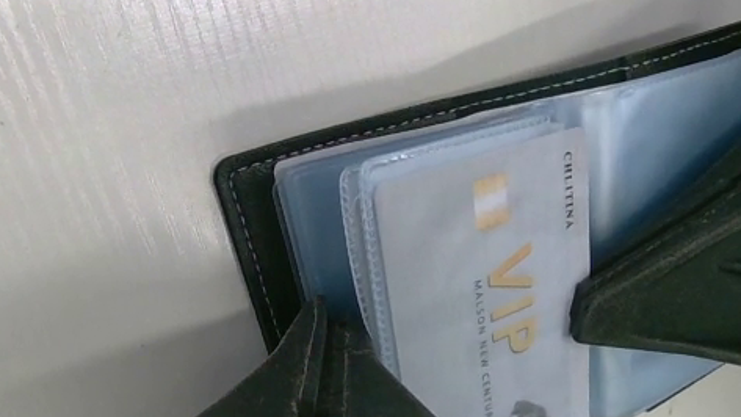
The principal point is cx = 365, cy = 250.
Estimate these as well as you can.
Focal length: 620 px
Give the thin credit card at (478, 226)'s location relative to the fingertip point as (x, y, z) in meters; axes follow the camera with x right, y down, z forward.
[0.031, -0.024, -0.017]
